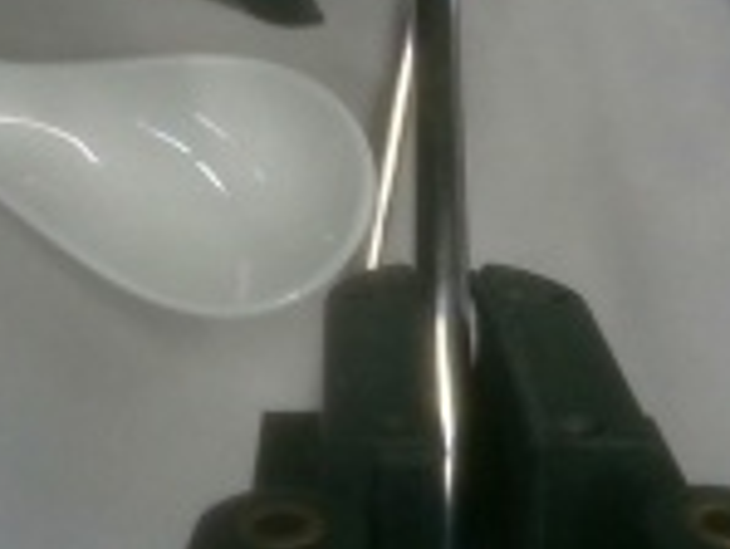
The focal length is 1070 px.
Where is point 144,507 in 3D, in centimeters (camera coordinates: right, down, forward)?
(-3.7, 3.9, 17.8)

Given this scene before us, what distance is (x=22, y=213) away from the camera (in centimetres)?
17.0

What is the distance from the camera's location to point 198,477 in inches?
7.08

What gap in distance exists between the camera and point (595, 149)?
7.65 inches

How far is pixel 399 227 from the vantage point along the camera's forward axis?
188 millimetres

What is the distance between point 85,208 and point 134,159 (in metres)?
0.011

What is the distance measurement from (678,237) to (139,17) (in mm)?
104

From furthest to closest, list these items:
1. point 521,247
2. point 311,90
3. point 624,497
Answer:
point 521,247
point 311,90
point 624,497

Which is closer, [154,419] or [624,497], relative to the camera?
[624,497]

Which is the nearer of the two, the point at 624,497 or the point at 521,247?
the point at 624,497

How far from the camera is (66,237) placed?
6.69 inches

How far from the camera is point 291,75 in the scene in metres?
0.170

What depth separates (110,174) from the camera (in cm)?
17.1

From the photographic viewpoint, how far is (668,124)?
197 mm

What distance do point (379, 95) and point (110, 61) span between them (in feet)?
0.156

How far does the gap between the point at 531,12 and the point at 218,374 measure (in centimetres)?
8.7

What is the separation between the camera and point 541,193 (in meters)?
0.192

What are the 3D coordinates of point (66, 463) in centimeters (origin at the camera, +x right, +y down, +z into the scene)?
(-5.0, 3.2, 17.7)

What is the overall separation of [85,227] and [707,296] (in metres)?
0.110

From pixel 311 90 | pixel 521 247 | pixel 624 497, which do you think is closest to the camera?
pixel 624 497

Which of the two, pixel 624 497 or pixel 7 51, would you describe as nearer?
pixel 624 497

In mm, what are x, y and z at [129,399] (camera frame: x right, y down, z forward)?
(-40, 21, 180)
